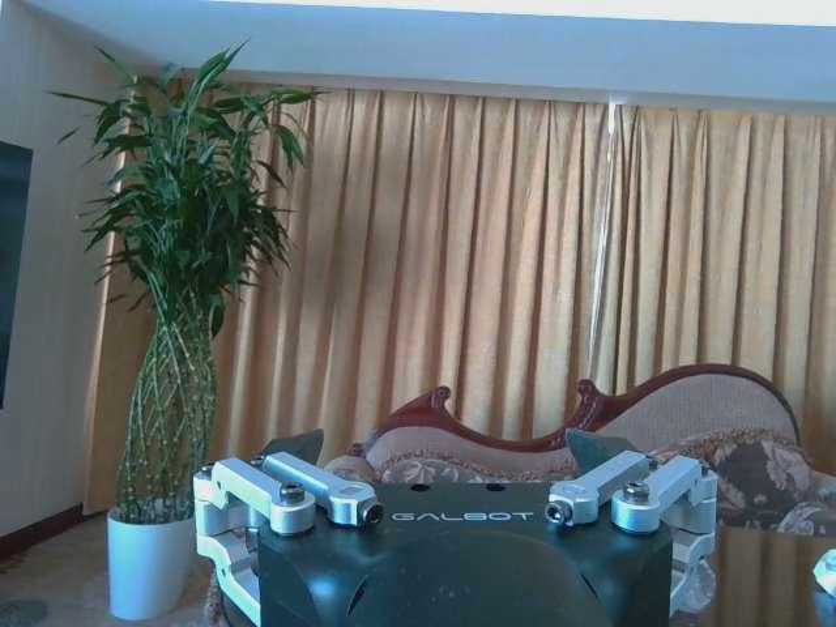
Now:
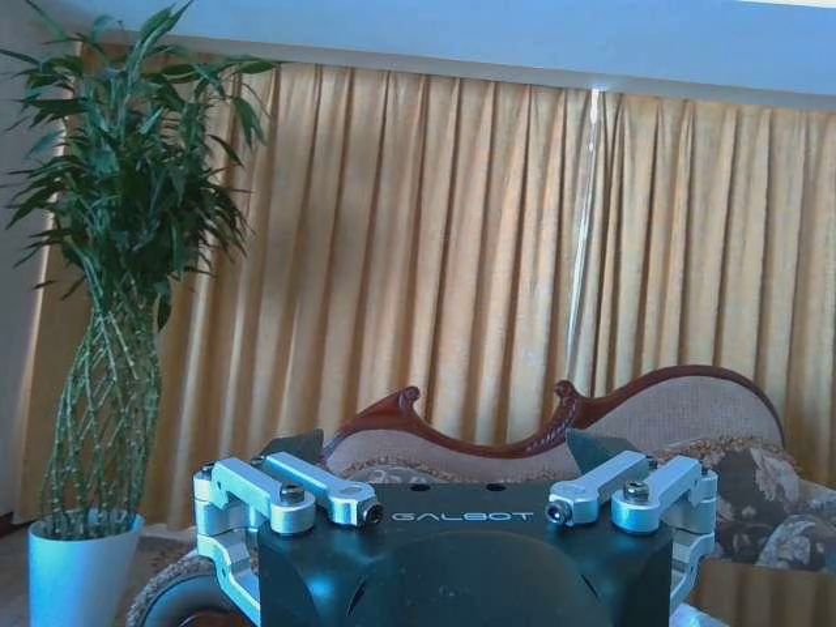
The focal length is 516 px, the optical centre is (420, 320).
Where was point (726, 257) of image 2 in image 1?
[743, 260]
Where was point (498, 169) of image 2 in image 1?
[520, 181]
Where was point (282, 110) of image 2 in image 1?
[318, 133]
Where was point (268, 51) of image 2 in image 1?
[305, 79]
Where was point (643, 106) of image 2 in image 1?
[659, 117]
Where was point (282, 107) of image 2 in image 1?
[318, 131]
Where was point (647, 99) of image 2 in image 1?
[662, 111]
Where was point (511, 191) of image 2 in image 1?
[533, 201]
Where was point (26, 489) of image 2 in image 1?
[94, 483]
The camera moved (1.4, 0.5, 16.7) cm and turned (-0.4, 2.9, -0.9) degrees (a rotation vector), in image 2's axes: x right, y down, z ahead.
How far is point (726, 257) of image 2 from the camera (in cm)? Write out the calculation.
Match in image 1: (743, 260)
Lens distortion: small
With the camera's turn undone = (743, 260) rotated by (0.4, -2.9, 0.9) degrees = (709, 263)
Disparity in x = 709 - 726 = -17 px
Pixels from centre = 709 - 420 = 289 px
Depth = (focal length * move right - pixels from centre * move ahead) / disparity = (516 * 1.4 - 289 * 16.7) / (-17) = (722.4 - 4826.3) / (-17) = -4103.9 / (-17) = 241.4 cm
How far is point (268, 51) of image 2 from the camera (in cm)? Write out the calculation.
Match in image 1: (305, 79)
Lens distortion: small
With the camera's turn undone = (305, 79) rotated by (0.4, -2.9, 0.9) degrees = (281, 70)
Disparity in y = 70 - 51 = 19 px
Pixels from centre = 70 - 320 = -250 px
Depth = (focal length * move down - pixels from centre * move ahead) / disparity = (516 * 0.5 - (-250) * 16.7) / 19 = (258 - (-4175)) / 19 = 4433 / 19 = 233.3 cm
